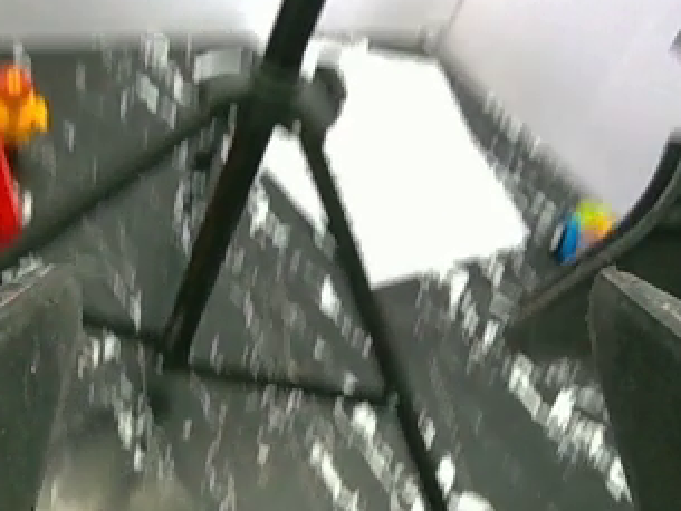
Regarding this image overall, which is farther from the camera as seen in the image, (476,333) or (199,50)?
(199,50)

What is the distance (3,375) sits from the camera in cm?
11.9

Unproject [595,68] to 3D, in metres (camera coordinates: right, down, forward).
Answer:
(0.275, -0.203, 0.928)

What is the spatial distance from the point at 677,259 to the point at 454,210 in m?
0.468

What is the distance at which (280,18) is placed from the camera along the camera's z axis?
38.8cm

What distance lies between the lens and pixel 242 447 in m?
0.544

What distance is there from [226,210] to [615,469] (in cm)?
36.5

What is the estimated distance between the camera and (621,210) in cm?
92.9

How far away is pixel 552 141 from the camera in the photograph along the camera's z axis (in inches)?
38.76

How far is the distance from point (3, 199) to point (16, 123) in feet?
0.226

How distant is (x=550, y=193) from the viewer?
2.956 feet

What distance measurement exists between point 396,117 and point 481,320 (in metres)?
0.272

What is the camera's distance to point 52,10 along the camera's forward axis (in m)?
0.766

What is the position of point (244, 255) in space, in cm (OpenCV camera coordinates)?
(-7.2, -0.1, 66.6)

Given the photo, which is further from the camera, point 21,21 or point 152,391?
point 21,21

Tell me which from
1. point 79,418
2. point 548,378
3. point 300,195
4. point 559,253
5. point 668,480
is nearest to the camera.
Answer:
point 668,480

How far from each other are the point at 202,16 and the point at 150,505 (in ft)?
1.739

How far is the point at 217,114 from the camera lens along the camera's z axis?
39.9 cm

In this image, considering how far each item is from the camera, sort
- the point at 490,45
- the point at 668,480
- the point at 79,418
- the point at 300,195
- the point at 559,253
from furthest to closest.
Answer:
1. the point at 490,45
2. the point at 559,253
3. the point at 300,195
4. the point at 79,418
5. the point at 668,480

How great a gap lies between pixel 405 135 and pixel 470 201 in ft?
0.329

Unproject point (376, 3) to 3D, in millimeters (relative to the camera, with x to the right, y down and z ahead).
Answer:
(42, -292, 993)

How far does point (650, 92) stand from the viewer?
881 mm

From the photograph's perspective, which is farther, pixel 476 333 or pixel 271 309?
pixel 476 333
